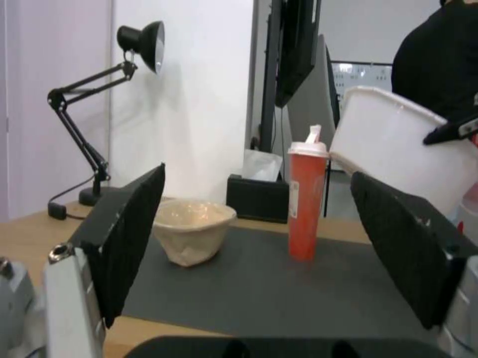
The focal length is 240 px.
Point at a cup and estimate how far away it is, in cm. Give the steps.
Position in the image: (309, 155)
Edge pixels: (289, 193), (322, 193)
Apparent size = 322 - 289 = 33 px
Physical size ≈ 6.7 cm
Depth = focal length × physical size / apparent size = 240 × 6.7 / 33 = 48.7 cm
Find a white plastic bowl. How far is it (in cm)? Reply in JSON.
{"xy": [432, 179], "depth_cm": 35.1}
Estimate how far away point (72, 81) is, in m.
0.91
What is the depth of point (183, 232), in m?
0.40
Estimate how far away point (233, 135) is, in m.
0.91
